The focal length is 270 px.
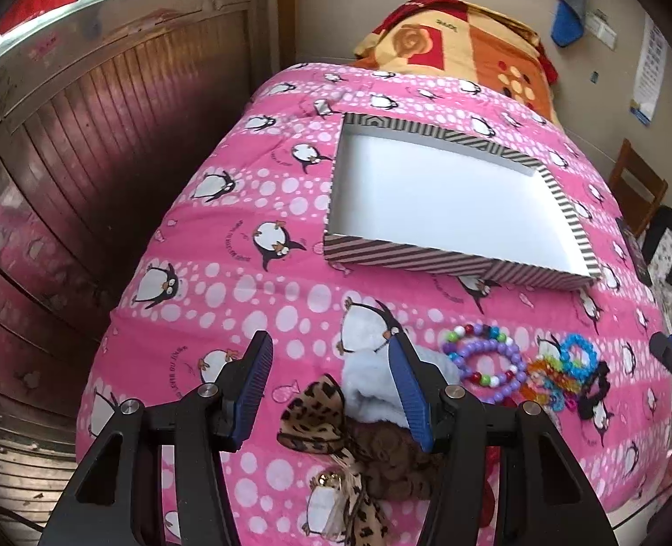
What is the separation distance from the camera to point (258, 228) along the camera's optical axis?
0.257 m

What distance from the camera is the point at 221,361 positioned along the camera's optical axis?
185 millimetres

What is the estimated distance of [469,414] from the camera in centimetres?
6.5

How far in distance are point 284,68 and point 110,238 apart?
2.331ft

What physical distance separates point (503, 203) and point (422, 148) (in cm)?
13.5

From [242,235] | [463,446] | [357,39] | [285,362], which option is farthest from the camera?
[357,39]

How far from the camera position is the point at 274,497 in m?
0.136

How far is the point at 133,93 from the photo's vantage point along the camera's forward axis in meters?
0.245

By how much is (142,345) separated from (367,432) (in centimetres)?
18.6

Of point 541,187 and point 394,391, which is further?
point 541,187

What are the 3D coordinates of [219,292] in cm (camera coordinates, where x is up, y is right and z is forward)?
(-1.6, -9.7, 21.3)

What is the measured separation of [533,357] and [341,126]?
32.8cm

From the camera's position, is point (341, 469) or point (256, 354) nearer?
point (256, 354)

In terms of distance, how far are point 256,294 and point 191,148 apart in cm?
40.7

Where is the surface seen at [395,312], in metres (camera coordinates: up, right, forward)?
(-0.032, 0.048, 0.217)

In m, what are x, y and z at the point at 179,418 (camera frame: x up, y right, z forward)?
(-0.041, -0.044, 0.060)

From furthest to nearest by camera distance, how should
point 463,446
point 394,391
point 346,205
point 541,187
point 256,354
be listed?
1. point 541,187
2. point 346,205
3. point 394,391
4. point 256,354
5. point 463,446

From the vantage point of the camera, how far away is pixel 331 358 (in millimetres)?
196

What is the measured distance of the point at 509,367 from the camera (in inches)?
7.64

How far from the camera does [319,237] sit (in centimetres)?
25.5

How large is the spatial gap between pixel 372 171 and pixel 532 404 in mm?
295

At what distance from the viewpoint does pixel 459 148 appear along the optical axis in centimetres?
34.6

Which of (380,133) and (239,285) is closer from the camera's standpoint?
(239,285)
